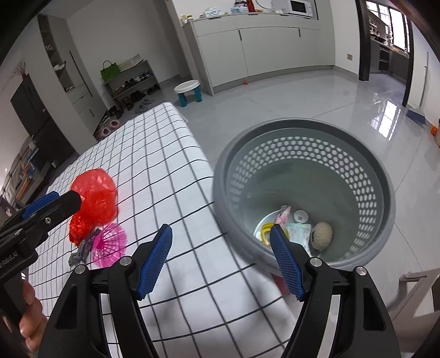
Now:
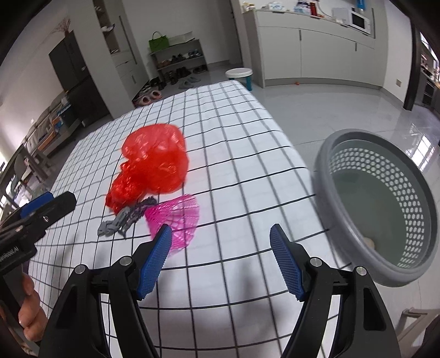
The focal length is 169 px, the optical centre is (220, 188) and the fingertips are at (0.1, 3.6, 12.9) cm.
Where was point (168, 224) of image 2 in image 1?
[110, 248]
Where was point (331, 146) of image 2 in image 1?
[236, 146]
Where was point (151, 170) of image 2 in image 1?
[90, 208]
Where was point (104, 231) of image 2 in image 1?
[72, 261]
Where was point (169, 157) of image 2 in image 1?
[99, 196]
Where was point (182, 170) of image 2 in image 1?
[110, 204]
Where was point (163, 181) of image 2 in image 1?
[101, 215]
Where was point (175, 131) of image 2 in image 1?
[99, 174]
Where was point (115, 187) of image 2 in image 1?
[71, 226]
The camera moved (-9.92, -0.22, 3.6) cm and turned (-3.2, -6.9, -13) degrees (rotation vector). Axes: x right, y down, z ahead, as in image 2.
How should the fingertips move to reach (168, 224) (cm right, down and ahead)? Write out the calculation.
In image 1: (110, 248)
Lens distortion: too large to triangulate
Estimated depth ≈ 20.2 cm
Right of the camera ≈ -6.6 cm
Down from the camera ≈ 4.5 cm
Offset = (right, down, depth) - fingertips = (-6.6, 4.5, 20.2) - (0.1, 3.6, 12.9) = (-6.7, 0.9, 7.3) cm
Between the fingers? no
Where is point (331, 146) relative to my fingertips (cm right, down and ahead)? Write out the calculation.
In image 1: (236, 146)
Lens distortion: too large to triangulate
Estimated depth ≈ 19.9 cm
Right of the camera ≈ 15.9 cm
Down from the camera ≈ -6.0 cm
Offset = (right, down, depth) - fingertips = (15.9, -6.0, 19.9) - (0.1, 3.6, 12.9) = (15.8, -9.6, 7.0) cm
Between the fingers? no
